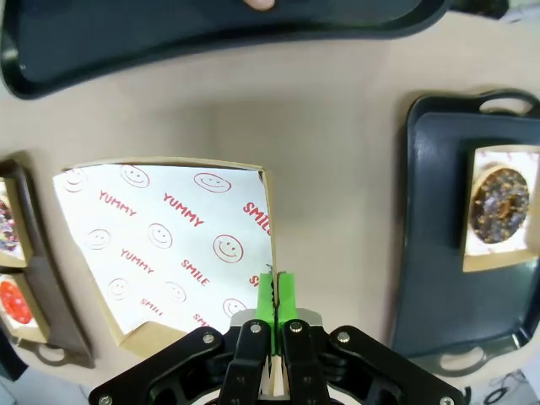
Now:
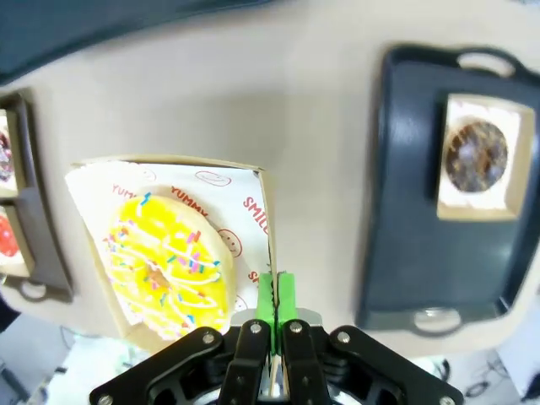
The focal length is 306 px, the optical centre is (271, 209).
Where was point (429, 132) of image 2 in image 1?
[453, 185]
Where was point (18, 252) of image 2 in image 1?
[32, 319]
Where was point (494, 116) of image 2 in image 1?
[515, 161]
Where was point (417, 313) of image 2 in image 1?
[443, 355]
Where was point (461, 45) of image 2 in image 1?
[482, 90]
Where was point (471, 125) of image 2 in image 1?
[494, 174]
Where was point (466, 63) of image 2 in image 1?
[485, 106]
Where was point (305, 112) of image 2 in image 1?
[327, 177]
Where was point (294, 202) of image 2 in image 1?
[320, 267]
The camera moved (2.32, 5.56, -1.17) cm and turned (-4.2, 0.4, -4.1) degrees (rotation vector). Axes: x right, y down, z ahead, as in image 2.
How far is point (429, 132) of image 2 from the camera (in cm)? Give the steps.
In image 1: (453, 185)
Lens distortion: too large to triangulate
Depth ≈ 32.1 cm
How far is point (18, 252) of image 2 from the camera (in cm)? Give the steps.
In image 1: (32, 319)
Lens distortion: too large to triangulate
Depth ≈ 42.6 cm
